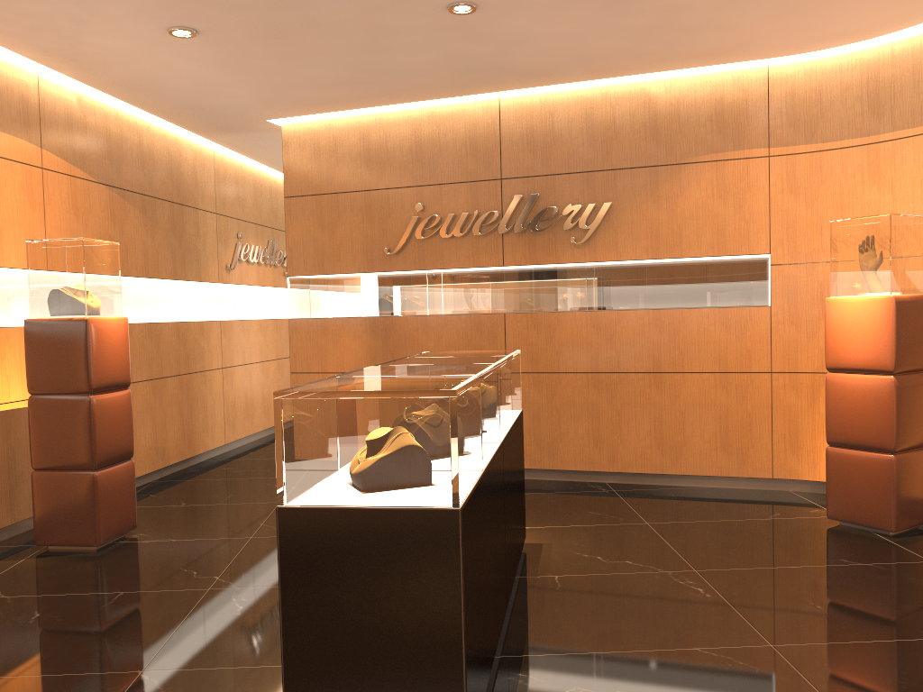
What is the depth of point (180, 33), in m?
5.083
